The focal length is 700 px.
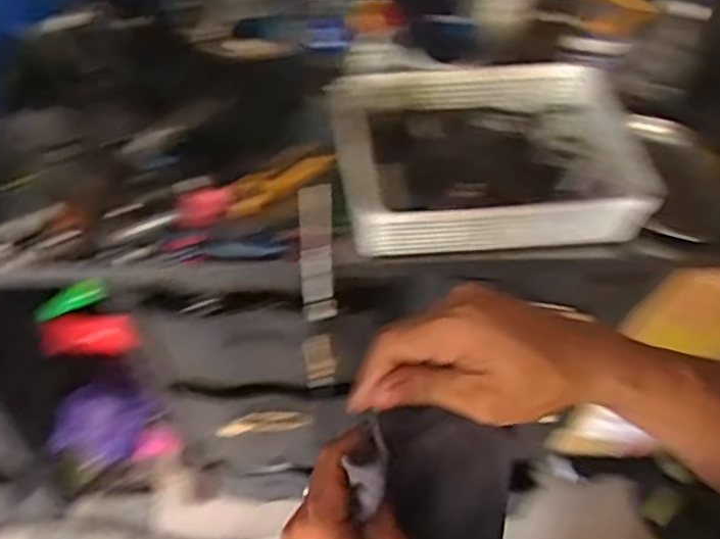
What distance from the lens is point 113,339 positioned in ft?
4.34

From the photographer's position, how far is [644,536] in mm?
1370

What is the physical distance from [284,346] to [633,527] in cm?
89.6

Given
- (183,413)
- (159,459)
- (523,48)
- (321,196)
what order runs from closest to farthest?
(321,196) → (523,48) → (183,413) → (159,459)

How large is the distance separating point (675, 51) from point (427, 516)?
82.9 centimetres

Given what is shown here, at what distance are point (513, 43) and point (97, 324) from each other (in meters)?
0.88

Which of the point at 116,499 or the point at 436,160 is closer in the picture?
the point at 436,160

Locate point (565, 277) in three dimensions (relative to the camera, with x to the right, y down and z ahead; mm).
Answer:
(244, 9, 835)

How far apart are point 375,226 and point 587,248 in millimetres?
256

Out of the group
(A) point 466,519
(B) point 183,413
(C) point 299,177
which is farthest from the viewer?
(B) point 183,413

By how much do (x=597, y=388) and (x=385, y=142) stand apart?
1.821 feet

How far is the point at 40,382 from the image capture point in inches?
52.09

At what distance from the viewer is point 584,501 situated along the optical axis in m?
1.38

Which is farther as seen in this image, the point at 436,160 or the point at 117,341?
the point at 117,341

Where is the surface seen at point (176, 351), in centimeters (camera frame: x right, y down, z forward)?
(-24.6, 11.0, 92.2)

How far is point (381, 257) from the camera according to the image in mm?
803

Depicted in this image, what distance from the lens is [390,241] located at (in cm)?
78.3

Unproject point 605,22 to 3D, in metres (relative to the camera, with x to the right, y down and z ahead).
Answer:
(0.320, -0.322, 0.925)

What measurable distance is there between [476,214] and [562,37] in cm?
33.5

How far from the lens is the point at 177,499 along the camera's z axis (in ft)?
4.80

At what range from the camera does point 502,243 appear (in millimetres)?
797

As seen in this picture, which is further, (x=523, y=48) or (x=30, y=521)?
(x=30, y=521)

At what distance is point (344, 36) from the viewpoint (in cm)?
93.4
